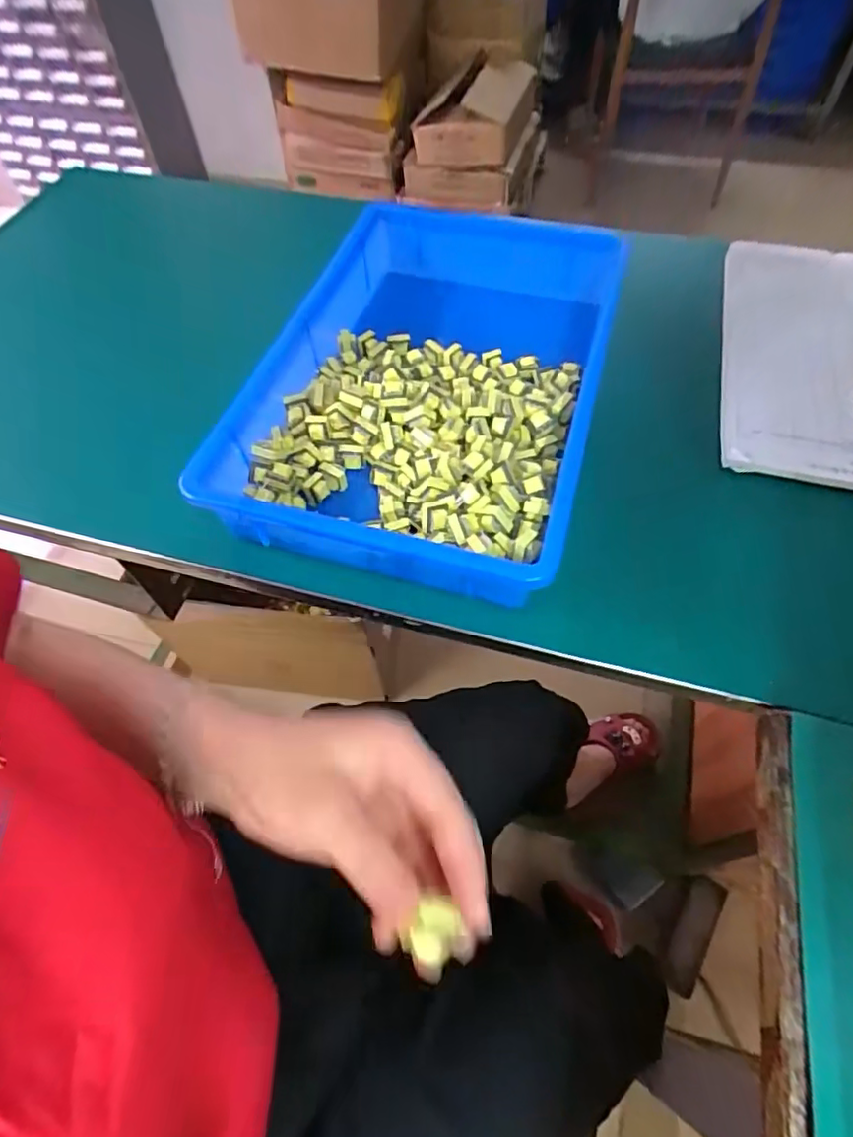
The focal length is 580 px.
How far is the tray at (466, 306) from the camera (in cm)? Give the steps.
Edges: (180, 476), (562, 560)
Actual size ≈ 31.8 cm
Size in pixels = √((562 − 180)² + (560 − 476)²) = 391 px
Depth = focal length × actual size / size in pixels = 580 × 31.8 / 391 = 47.2 cm
